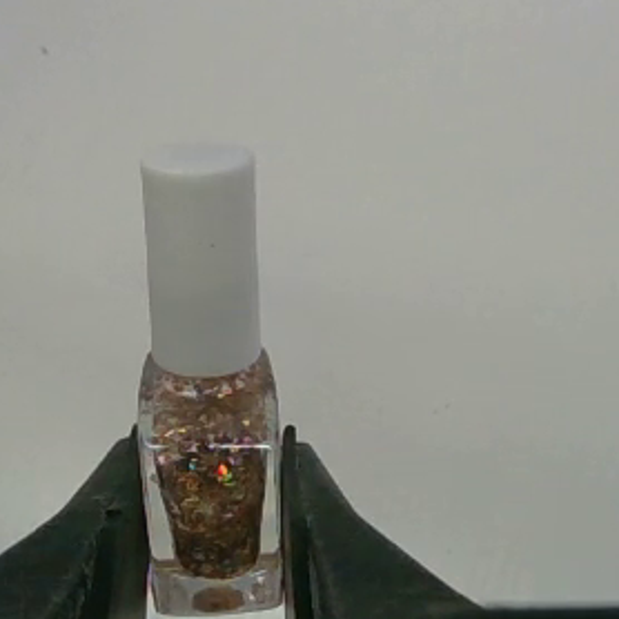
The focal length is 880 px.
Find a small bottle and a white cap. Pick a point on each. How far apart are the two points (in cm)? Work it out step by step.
Small bottle: at (208, 421), depth ≈ 12.0 cm
White cap: at (201, 257), depth ≈ 11.6 cm
Gap across the image ≈ 2.2 cm
Depth gap = 12.0 − 11.6 = 0.4 cm
Total distance = √(gap across the image² + depth gap²) = √(2.2² + 0.4²) = 2.2 cm
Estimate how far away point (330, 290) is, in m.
0.42
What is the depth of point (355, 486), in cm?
37.4
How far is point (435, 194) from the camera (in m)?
0.43
